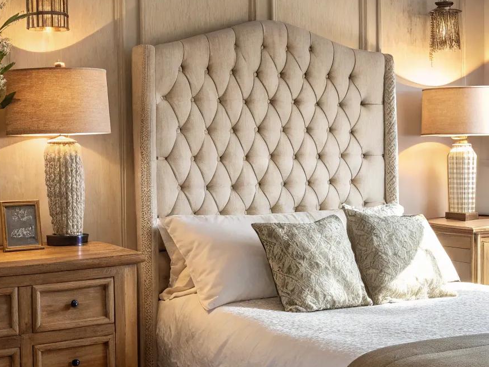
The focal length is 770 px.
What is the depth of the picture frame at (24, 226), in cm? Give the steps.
Edge pixels: (22, 201), (22, 250)
True size ≈ 19.8 cm
Size in the image = 250 - 201 = 49 px
Distance from the camera = focal length * true size / size in the image = 770 * 19.8 / 49 = 311.1 cm
